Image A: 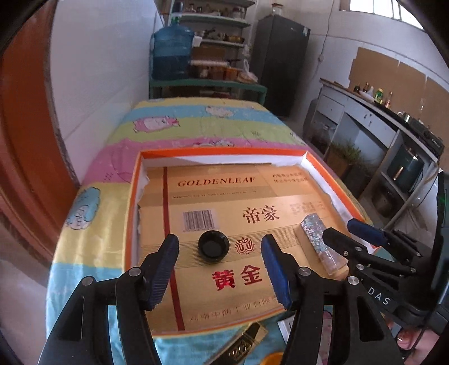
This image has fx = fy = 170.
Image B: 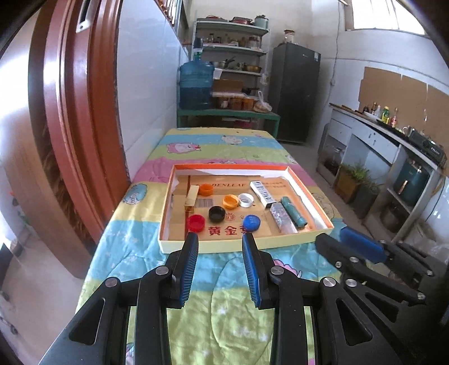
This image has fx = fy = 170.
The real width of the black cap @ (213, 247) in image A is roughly 30 mm.
